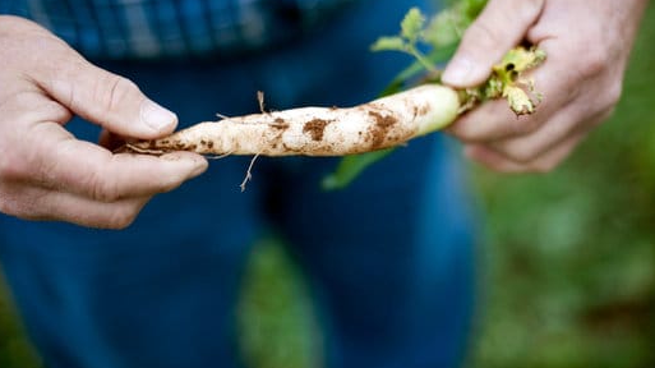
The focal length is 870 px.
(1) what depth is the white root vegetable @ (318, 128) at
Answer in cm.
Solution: 43.2 cm.
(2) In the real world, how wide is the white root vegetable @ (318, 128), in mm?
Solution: 23 mm.
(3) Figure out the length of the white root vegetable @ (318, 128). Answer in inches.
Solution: 6.7 in.
